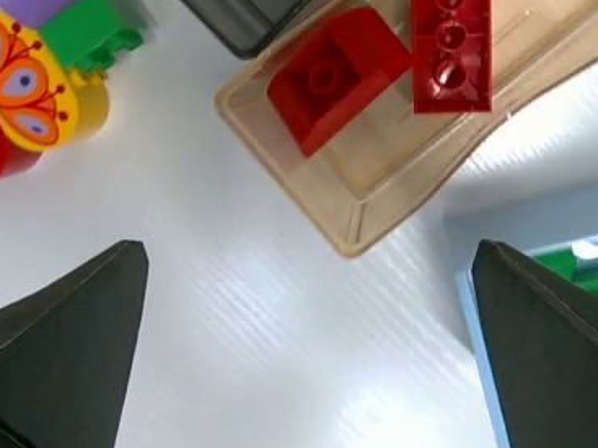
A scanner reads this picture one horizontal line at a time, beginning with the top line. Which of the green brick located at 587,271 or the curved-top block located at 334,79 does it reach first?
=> the curved-top block
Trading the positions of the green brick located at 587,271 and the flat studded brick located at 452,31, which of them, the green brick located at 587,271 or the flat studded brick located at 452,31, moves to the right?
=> the flat studded brick
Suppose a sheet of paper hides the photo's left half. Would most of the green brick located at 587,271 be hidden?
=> no
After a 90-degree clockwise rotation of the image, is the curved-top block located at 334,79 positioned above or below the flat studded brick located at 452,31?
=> above
